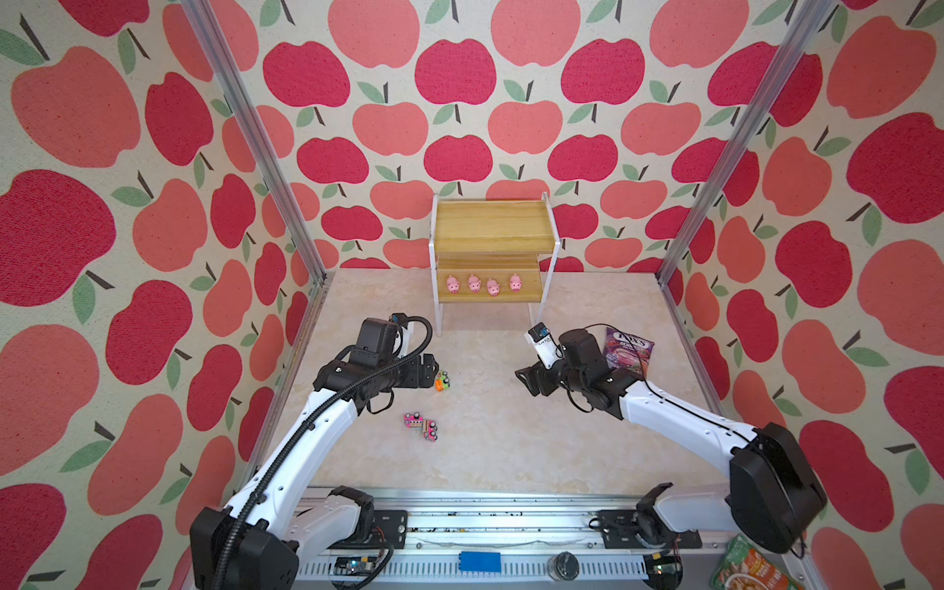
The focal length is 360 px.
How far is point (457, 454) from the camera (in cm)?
86.2
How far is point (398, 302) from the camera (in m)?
1.165
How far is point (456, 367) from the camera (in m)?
1.010
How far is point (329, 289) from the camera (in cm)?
120.7
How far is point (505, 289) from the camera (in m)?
0.978
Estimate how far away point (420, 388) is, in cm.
70.5
